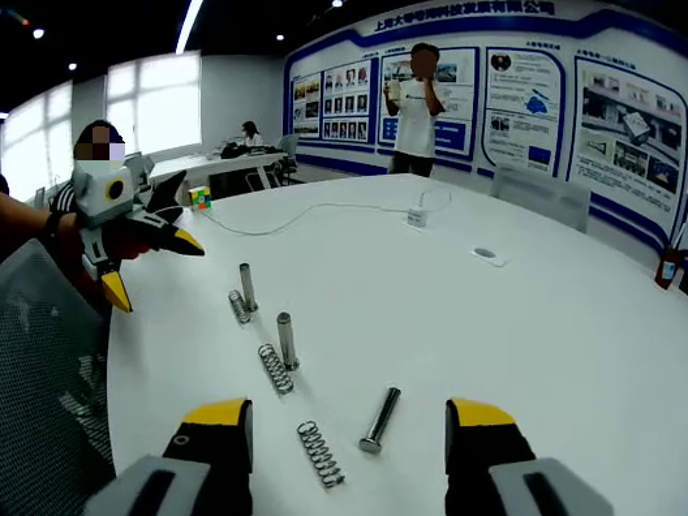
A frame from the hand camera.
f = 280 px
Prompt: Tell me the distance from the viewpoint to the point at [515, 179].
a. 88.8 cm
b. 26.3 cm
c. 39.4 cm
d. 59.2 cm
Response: a. 88.8 cm

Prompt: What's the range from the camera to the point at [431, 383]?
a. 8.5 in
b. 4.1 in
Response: a. 8.5 in

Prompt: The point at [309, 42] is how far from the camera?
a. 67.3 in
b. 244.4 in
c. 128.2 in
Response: c. 128.2 in

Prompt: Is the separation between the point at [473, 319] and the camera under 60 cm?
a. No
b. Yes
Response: b. Yes

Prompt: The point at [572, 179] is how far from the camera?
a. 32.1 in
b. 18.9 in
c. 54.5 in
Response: c. 54.5 in

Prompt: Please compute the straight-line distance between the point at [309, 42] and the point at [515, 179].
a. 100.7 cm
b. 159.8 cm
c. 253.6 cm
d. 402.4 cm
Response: d. 402.4 cm

